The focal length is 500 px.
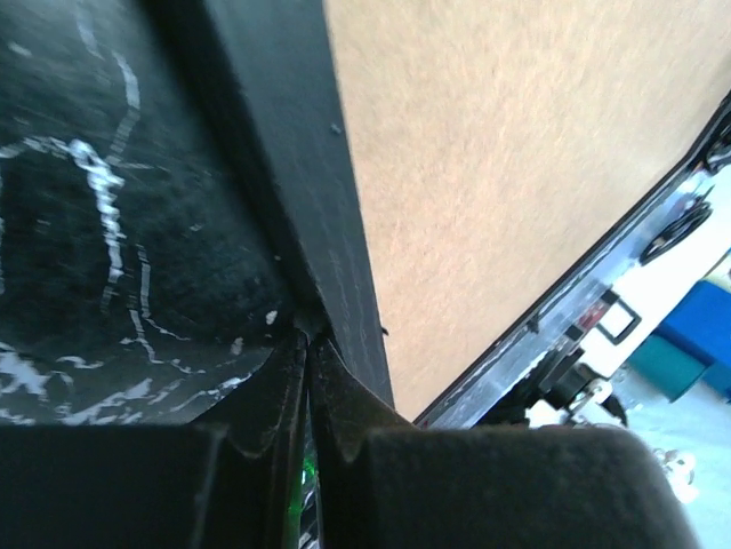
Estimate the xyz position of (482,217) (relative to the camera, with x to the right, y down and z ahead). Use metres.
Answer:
(0.046, -0.023, 0.205)

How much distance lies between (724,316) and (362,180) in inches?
114.62

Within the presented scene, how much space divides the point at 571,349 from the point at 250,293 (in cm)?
108.6

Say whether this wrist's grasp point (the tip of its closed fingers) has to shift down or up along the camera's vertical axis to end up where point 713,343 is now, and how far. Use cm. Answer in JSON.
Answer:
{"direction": "down", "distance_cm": 30.0}

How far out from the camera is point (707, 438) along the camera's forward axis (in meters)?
2.369

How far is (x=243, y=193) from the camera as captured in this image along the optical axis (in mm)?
93

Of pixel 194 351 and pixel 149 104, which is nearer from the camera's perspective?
pixel 149 104

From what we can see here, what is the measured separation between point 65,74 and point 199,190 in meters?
0.030

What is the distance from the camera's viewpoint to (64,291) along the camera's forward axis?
7.6 cm

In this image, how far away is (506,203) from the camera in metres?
0.216

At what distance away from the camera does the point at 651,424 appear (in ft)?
7.759

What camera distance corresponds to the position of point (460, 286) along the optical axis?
0.250 m

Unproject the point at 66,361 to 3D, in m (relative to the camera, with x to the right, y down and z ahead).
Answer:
(-0.056, 0.016, 0.086)

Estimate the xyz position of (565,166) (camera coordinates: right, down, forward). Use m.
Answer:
(0.093, -0.050, 0.241)

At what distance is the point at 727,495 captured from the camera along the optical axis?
2280 millimetres

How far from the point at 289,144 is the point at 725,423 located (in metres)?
2.940

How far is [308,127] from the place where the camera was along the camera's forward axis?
0.295 ft

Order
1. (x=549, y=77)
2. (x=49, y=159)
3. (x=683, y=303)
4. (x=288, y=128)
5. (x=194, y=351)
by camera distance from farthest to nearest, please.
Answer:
1. (x=683, y=303)
2. (x=549, y=77)
3. (x=194, y=351)
4. (x=288, y=128)
5. (x=49, y=159)

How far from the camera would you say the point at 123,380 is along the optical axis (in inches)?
4.00

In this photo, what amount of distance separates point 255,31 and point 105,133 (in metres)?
0.026

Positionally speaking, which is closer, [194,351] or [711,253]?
[194,351]

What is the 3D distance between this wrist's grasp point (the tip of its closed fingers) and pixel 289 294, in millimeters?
22

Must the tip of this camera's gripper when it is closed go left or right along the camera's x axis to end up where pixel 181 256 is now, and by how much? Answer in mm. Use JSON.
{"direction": "left", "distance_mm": 17}

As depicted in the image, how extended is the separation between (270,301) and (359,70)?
0.196 feet

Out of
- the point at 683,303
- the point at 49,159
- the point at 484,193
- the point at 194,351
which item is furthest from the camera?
the point at 683,303

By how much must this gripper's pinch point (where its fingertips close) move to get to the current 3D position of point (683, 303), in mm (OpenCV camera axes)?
(1529, 121, 2360)
